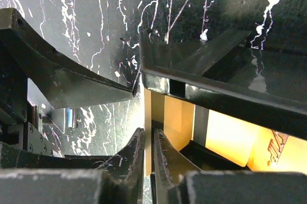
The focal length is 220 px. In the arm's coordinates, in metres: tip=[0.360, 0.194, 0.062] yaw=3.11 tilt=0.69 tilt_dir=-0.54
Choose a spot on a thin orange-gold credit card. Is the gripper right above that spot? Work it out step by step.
Thin orange-gold credit card: at (148, 116)
Spot straight below the gripper: (150, 133)
Gap right in the image ≈ 0.003 m
Gap up in the image ≈ 0.018 m
Image right, in the arm's axes = (cos(yaw), sin(yaw)) = (cos(3.11), sin(3.11)) = (-1.000, 0.032)
Image up, in the arm's axes = (-sin(yaw), cos(yaw)) = (-0.032, -1.000)
Move = gap right × image right + gap up × image up = 0.003 × (-1.000, 0.032) + 0.018 × (-0.032, -1.000) = (-0.004, -0.018) m
Target = tip + move = (0.360, 0.194) + (-0.004, -0.018) = (0.356, 0.176) m
Length of the move = √((-0.004)² + (-0.018)²) = 0.018 m
Lined up (within 0.02 m)? 0.018 < 0.02, so yes
